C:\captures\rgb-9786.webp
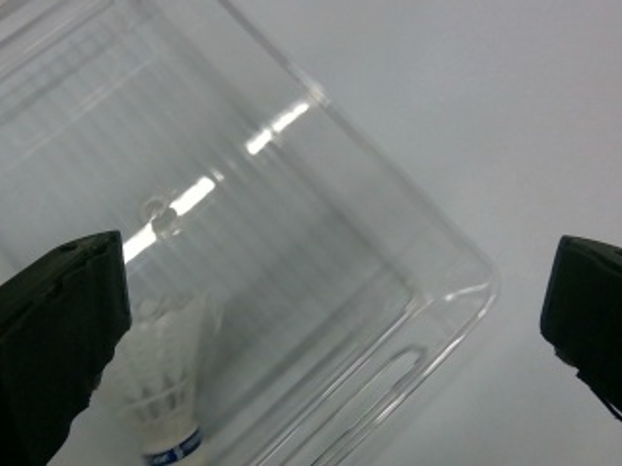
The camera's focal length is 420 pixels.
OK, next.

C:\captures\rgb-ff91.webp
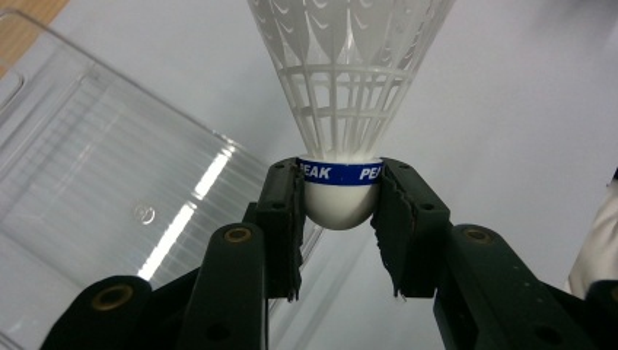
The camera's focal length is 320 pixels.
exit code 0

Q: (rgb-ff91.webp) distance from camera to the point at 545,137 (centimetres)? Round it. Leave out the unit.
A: 27
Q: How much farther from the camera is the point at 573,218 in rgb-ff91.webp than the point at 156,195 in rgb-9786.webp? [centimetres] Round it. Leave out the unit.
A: 4
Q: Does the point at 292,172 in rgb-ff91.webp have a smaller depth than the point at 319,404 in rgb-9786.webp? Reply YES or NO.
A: YES
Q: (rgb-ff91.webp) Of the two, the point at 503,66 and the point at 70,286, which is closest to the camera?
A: point at 70,286
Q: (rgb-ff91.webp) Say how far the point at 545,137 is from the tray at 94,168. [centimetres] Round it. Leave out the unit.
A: 39
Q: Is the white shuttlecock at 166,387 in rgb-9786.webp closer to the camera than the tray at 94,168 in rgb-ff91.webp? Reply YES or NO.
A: YES
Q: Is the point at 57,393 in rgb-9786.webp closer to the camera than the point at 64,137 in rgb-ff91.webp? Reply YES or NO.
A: YES
